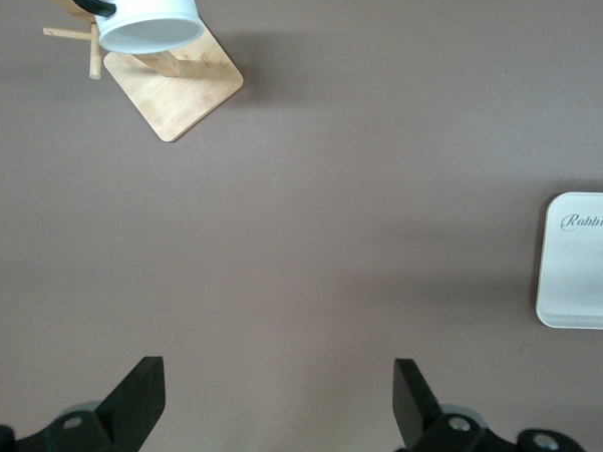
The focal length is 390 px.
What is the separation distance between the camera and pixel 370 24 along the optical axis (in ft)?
1.926

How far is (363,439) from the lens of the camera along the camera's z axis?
67.3cm

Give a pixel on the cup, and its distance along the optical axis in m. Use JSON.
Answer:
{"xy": [148, 17], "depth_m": 0.319}

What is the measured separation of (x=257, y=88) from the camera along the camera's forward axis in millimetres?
605

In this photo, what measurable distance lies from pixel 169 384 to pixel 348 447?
33.5 centimetres

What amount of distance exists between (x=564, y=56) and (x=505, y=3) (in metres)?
0.120

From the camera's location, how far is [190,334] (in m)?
0.660

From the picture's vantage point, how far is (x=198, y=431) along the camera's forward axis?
0.683 meters

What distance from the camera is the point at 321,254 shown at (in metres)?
0.634

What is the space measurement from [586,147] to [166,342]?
2.461ft

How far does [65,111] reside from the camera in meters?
0.621

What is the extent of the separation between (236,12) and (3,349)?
2.271ft

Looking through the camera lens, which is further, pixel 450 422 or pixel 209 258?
pixel 209 258

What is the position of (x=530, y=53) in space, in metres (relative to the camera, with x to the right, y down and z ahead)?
(0.345, -0.260, 0.583)

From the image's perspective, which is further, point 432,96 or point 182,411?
point 182,411

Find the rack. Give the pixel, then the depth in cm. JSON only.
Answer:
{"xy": [180, 83], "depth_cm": 60.0}

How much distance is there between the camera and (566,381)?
646 mm

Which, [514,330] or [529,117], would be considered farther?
[514,330]

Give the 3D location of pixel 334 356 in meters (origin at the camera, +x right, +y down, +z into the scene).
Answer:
(0.056, 0.222, 0.656)
